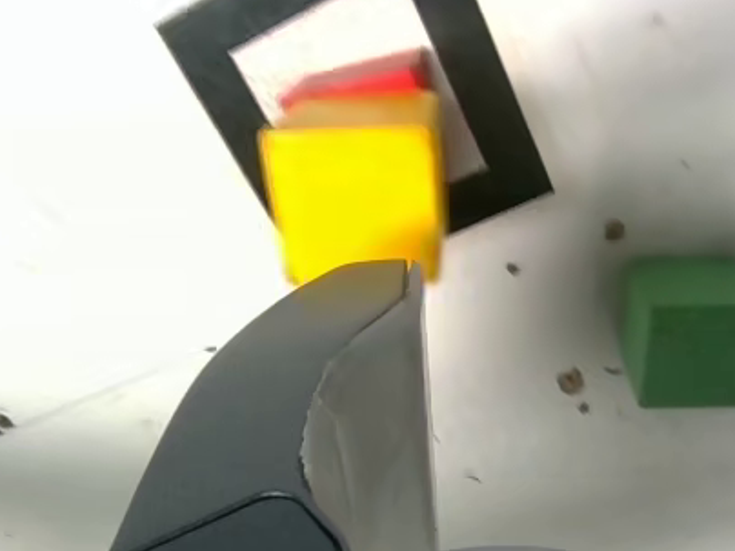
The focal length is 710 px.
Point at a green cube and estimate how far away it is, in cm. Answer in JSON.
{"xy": [697, 328], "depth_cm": 22.6}
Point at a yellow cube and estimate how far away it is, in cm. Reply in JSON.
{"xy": [355, 197], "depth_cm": 16.8}
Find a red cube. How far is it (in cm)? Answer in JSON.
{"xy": [366, 79], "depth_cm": 19.9}
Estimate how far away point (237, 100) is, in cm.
24.0
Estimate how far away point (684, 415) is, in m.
0.290
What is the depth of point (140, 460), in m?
0.324
